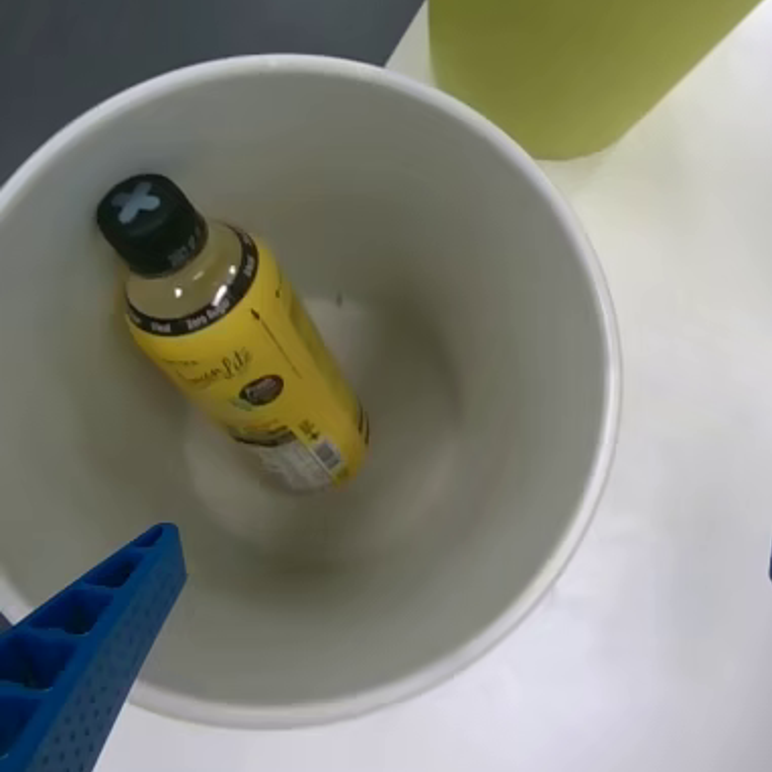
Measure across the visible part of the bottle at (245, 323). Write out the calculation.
Real size ≈ 5.8 cm
Edges: (164, 371), (294, 295)
Apparent size = √((294 − 164)² + (371 − 295)²) = 151 px
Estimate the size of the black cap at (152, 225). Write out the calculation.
Real size ≈ 3.4 cm
Edges: (118, 183), (183, 264)
Apparent size = √((183 − 118)² + (264 − 183)²) = 104 px
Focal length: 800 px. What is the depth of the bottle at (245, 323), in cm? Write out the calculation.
Distance = focal length × real size / apparent size = 800 × 5.8 / 151 = 30.7 cm
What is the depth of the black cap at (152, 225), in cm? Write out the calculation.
Distance = focal length × real size / apparent size = 800 × 3.4 / 104 = 26.2 cm
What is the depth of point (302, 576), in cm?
39.9
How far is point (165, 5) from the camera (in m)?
1.307
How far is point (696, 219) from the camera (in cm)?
53.6
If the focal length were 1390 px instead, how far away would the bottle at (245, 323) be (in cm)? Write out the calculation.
Distance = focal length × real size / apparent size = 1390 × 5.8 / 151 = 53.4 cm
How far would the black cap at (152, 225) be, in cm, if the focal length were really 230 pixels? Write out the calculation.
Distance = focal length × real size / apparent size = 230 × 3.4 / 104 = 7.5 cm
